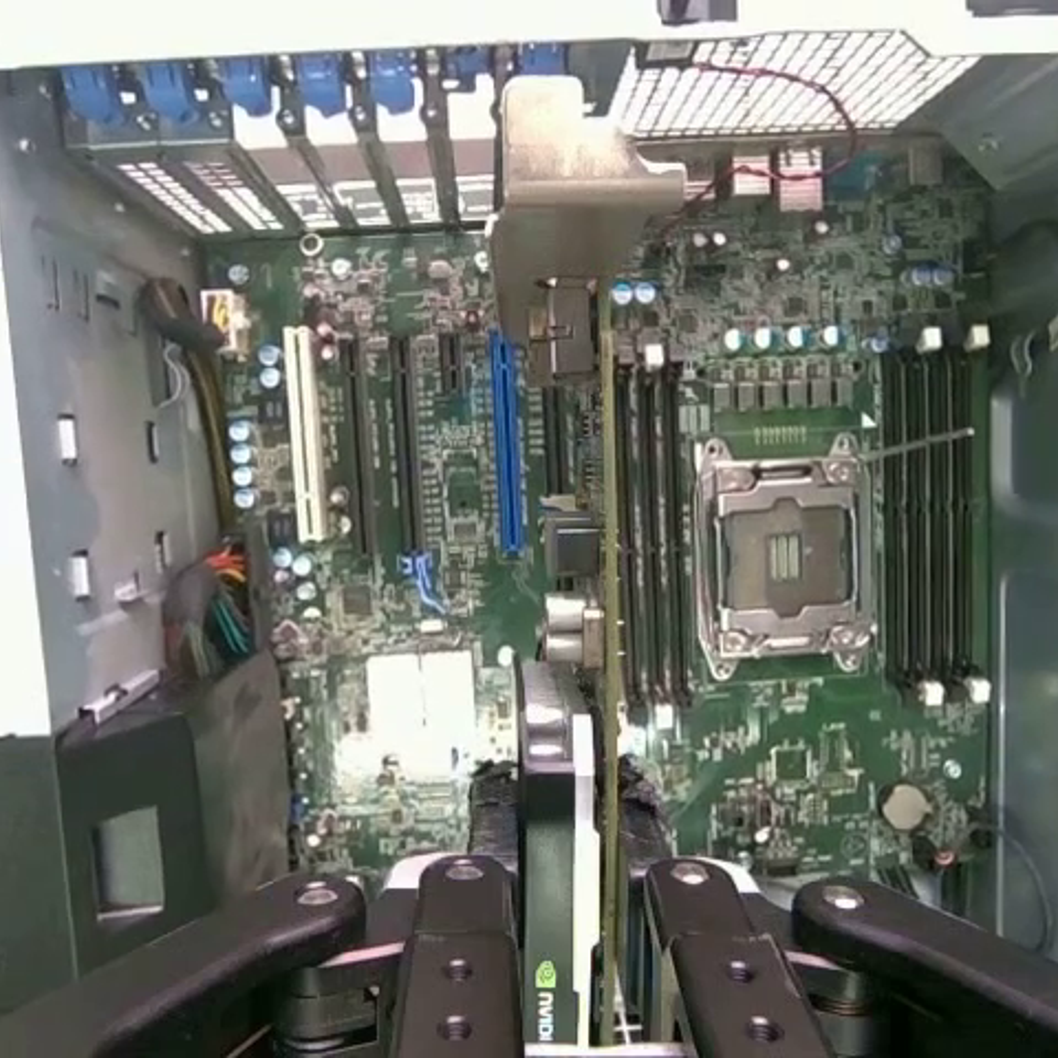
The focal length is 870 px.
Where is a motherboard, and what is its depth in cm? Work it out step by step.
Pixel: (801, 408)
Endpoints: (272, 581), (983, 499)
Size in pixels = √((983 − 272)² + (581 − 499)²) = 716 px
Real size ≈ 30.6 cm
Distance = focal length × real size / size in pixels = 870 × 30.6 / 716 = 37.2 cm
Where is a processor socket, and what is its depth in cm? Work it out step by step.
Pixel: (781, 552)
Endpoints: (778, 459), (786, 655)
Size in pixels = √((786 − 778)² + (655 − 459)²) = 196 px
Real size ≈ 8.4 cm
Distance = focal length × real size / size in pixels = 870 × 8.4 / 196 = 37.3 cm
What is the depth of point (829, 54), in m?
0.253
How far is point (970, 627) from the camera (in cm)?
37.4
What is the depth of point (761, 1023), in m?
0.074
